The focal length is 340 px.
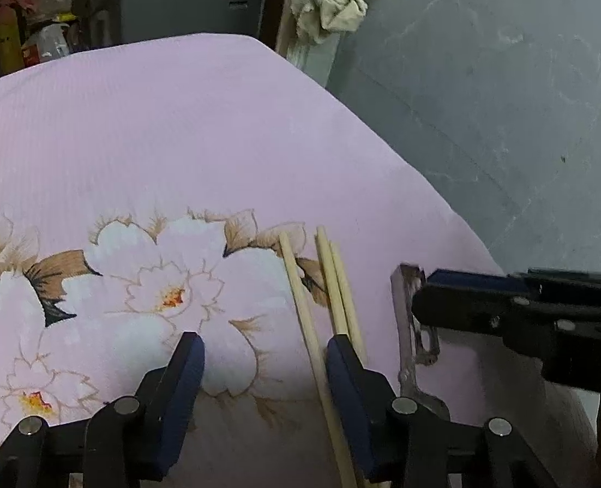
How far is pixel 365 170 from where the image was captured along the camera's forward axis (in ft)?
0.703

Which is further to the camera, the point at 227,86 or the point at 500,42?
the point at 500,42

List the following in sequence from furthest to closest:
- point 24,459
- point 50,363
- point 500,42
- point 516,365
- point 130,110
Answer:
point 500,42 > point 130,110 > point 516,365 > point 50,363 > point 24,459

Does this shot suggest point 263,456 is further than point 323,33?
No

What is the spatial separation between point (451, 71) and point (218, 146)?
1.917 ft

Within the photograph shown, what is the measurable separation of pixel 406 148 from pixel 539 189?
1.075 ft

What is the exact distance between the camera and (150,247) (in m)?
0.138

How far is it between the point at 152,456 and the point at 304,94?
0.270m

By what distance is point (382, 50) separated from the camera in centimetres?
66.6

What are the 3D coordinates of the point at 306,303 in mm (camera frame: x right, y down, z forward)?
(3, 25, 141)

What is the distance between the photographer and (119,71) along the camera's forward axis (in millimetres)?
228

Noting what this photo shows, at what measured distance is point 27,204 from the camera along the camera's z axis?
131mm

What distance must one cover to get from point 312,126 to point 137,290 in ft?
0.551

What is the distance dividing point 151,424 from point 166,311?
0.063m

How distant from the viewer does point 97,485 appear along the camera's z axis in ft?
0.137

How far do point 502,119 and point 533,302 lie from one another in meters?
0.567

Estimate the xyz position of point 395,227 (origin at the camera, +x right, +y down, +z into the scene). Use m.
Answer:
(0.054, -0.009, 0.187)

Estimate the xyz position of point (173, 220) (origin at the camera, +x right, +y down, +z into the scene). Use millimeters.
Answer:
(-60, -11, 151)

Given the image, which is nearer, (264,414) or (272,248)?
(264,414)

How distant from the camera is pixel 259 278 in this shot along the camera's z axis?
144mm

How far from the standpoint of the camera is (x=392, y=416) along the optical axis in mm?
75

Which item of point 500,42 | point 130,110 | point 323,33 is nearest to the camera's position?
point 130,110

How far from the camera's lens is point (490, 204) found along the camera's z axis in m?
0.606
